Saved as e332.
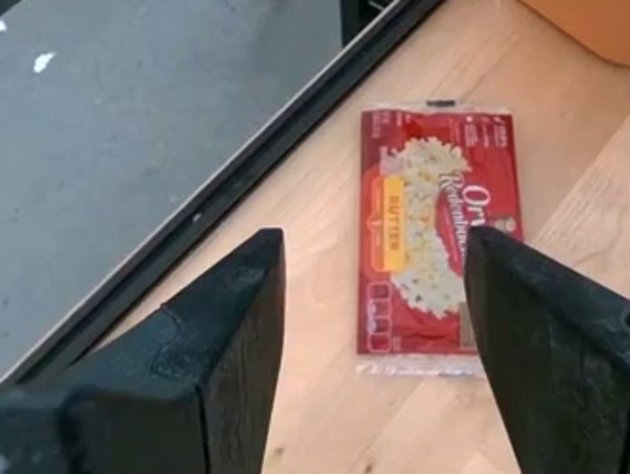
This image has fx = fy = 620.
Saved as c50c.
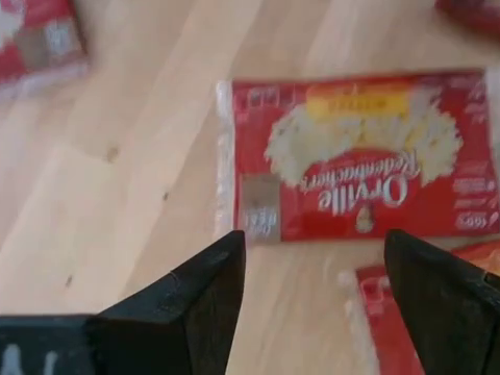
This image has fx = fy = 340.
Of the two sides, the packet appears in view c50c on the left.
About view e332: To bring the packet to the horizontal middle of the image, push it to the left.
